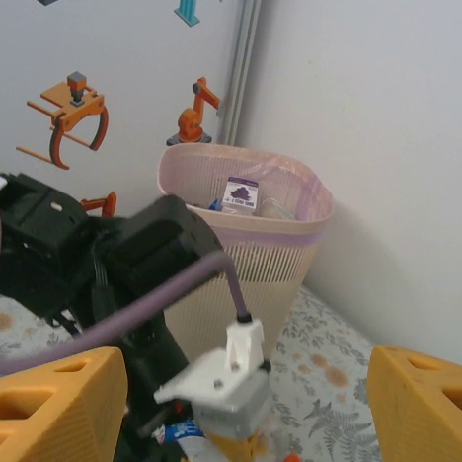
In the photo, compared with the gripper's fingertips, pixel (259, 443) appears lower.
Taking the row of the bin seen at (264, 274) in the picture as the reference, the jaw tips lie below it.
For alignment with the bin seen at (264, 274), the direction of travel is right.
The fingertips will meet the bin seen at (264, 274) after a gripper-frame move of 2.5 cm to the right, 22.2 cm down and 37.3 cm forward.
